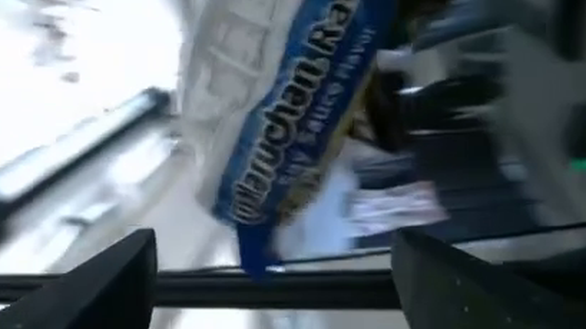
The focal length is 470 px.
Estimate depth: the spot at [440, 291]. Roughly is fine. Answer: approx. 9 cm
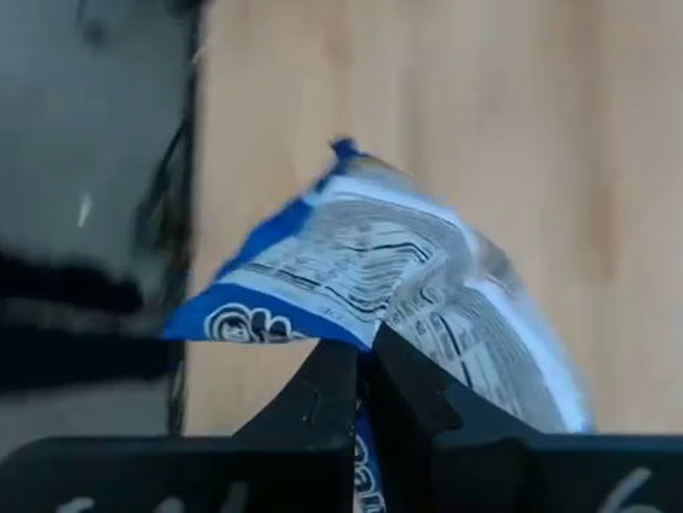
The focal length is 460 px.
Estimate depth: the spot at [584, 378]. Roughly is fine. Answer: approx. 31 cm
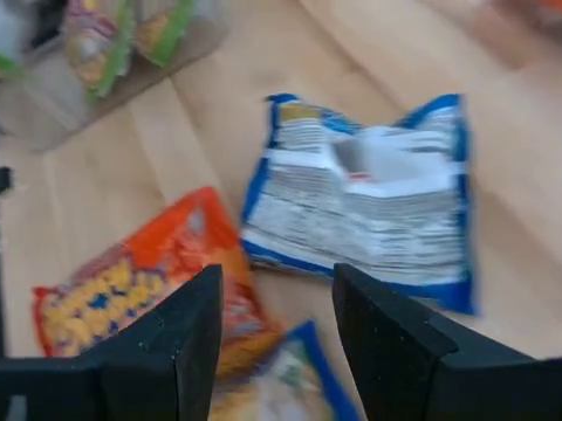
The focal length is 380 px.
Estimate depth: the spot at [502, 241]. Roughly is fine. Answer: approx. 22 cm
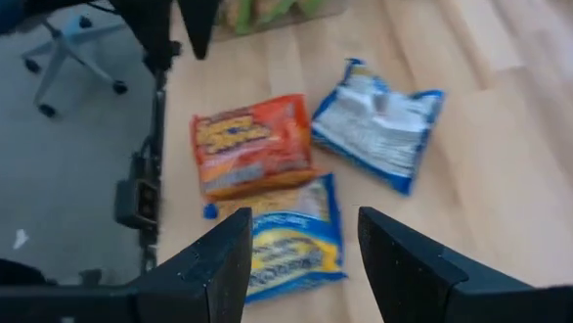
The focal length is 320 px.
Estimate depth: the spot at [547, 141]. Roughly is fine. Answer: approx. 35 cm
